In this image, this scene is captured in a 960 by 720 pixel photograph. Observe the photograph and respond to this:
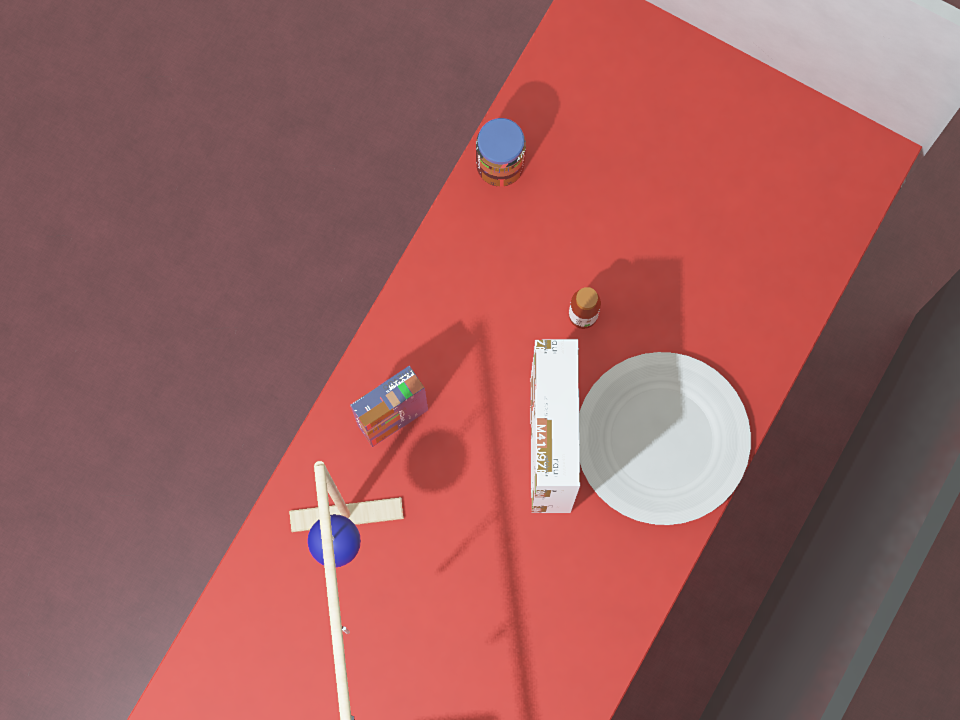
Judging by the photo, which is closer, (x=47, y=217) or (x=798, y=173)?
(x=798, y=173)

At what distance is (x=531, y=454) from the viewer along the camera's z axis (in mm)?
2771

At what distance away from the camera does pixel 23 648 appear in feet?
11.618

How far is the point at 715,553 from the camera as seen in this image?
357.4cm

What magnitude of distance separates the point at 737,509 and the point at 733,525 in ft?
0.101

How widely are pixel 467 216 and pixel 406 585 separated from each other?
21.62 inches

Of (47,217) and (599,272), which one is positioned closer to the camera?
(599,272)

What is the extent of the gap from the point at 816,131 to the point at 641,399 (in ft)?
1.595

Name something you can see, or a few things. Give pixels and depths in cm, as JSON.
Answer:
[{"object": "bottle", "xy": [584, 308], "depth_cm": 274.2}, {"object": "box", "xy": [390, 406], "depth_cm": 263.9}]

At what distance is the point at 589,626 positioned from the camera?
2754 millimetres

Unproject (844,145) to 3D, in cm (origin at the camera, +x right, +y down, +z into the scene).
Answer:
(54.1, -31.9, 289.6)

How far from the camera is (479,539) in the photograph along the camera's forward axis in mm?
2779

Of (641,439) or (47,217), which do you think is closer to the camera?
(641,439)

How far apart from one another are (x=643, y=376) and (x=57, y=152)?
4.761 ft

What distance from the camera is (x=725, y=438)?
2.797 m

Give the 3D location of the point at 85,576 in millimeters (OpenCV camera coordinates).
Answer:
(-722, 396, 3567)

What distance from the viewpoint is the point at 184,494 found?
359.7cm

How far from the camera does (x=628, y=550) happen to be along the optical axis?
277.5 cm
